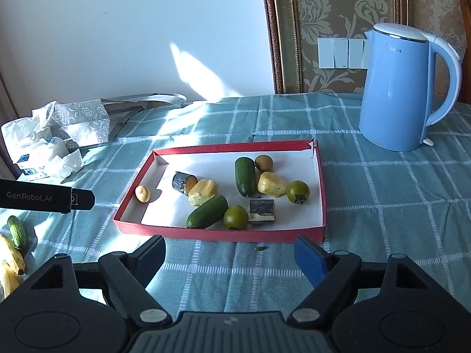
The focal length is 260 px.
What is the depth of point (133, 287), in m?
0.068
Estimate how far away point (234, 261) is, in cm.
33.2
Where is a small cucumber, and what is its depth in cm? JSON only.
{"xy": [212, 211], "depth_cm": 35.6}
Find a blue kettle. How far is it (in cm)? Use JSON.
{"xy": [395, 114], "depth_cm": 40.0}
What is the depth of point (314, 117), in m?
0.561
